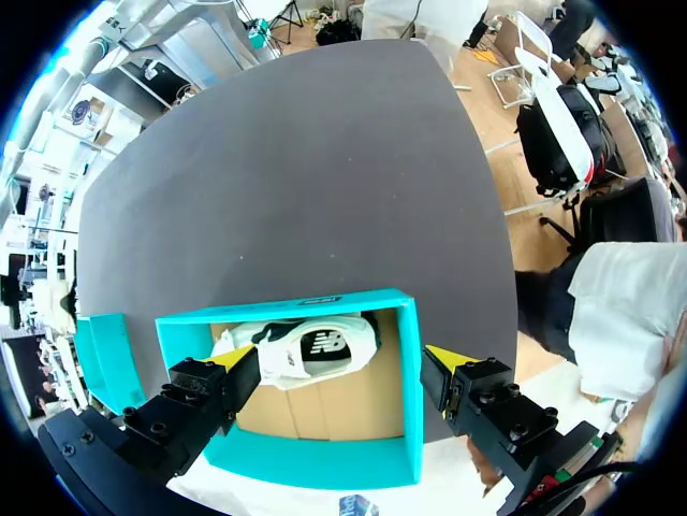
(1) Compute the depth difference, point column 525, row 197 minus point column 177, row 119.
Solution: 552 millimeters.
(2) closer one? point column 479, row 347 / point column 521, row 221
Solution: Point column 479, row 347.
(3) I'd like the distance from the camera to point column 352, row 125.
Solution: 382 millimeters.
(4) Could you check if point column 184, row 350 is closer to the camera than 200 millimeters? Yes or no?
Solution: No.
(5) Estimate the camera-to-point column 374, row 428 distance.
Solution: 341 millimeters.
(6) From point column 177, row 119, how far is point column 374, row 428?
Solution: 942 millimeters.
